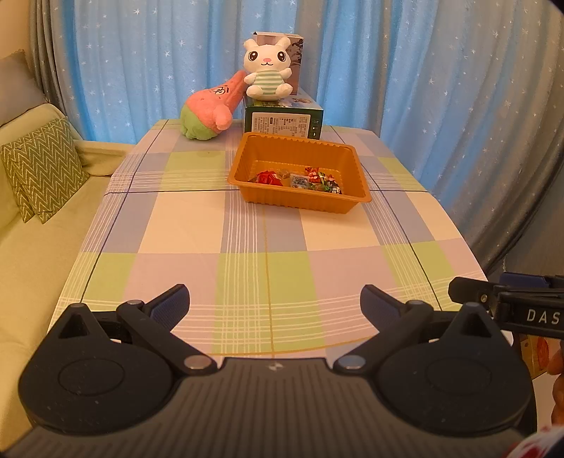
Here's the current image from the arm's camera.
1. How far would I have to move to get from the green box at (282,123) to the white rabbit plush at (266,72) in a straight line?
~0.143 meters
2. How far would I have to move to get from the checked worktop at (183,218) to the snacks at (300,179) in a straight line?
~0.256 meters
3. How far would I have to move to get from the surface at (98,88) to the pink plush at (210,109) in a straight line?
~0.867 meters
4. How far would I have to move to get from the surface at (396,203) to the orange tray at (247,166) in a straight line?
~0.359 meters
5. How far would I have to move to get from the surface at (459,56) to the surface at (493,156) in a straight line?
~0.490 meters
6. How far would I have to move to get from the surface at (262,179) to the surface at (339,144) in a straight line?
~0.222 meters
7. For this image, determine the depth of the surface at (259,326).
~0.340 meters
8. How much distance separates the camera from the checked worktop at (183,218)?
~0.478 meters
